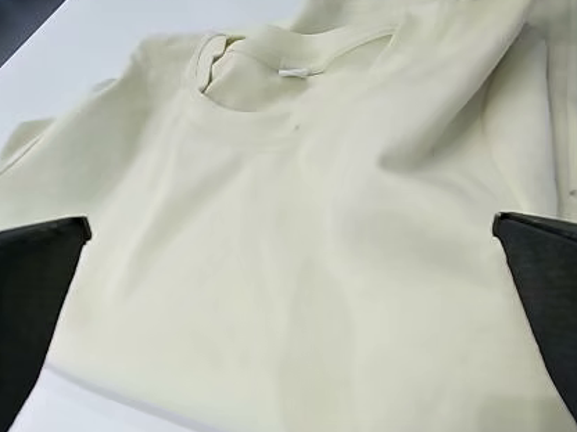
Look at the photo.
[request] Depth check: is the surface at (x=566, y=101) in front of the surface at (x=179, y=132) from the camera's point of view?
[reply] yes
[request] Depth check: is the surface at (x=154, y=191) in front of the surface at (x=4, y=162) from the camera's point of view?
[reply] yes
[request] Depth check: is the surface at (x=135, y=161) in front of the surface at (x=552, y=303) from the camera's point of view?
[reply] no
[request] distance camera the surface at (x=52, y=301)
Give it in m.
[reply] Relative to the camera, the surface at (x=52, y=301) sits at a depth of 0.089 m.
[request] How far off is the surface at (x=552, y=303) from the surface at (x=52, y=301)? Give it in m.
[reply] The 3D distance between the surface at (x=52, y=301) and the surface at (x=552, y=303) comes to 0.098 m.
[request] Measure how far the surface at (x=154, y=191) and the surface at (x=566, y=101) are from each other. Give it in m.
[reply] The surface at (x=154, y=191) and the surface at (x=566, y=101) sit about 0.216 m from each other.
